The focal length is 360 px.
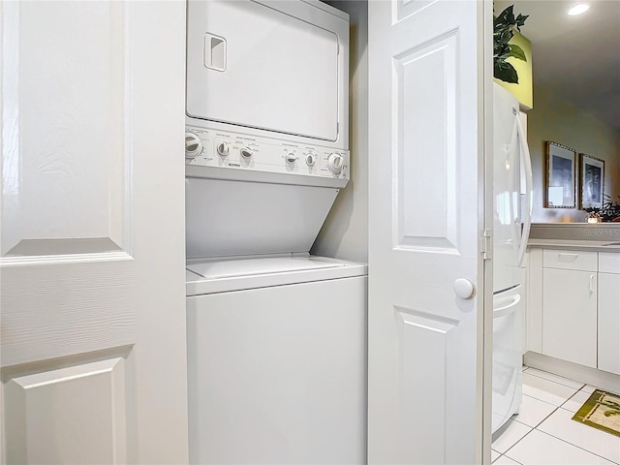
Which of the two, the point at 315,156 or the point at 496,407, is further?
the point at 496,407

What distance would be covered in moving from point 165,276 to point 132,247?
0.36 feet

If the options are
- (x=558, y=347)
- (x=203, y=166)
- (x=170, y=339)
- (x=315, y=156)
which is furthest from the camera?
(x=558, y=347)

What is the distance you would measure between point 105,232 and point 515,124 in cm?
203

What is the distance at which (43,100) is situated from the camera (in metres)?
0.76

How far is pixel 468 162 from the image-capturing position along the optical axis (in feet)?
3.49

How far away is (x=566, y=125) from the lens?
3773 mm

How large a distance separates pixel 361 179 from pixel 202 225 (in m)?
0.70

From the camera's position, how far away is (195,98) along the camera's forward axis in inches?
46.6

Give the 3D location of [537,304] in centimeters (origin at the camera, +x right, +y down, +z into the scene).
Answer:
(179, 57, 282)

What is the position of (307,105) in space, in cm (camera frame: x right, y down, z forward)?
(-1, -52, 145)

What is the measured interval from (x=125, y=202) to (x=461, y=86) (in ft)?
3.27

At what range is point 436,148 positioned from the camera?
1158mm

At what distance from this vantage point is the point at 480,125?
40.9 inches

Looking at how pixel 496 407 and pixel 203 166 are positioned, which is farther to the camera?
pixel 496 407

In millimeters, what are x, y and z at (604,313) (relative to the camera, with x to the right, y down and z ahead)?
(2063, 566, 2504)

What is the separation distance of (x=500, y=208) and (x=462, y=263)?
0.85 m

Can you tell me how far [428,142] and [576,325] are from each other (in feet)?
7.74

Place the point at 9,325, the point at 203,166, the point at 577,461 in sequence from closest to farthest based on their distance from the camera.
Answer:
the point at 9,325 < the point at 203,166 < the point at 577,461

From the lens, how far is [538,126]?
3436 mm

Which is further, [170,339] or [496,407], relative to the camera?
[496,407]

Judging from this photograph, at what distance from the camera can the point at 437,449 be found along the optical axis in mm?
1175

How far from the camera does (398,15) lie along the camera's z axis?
1277mm
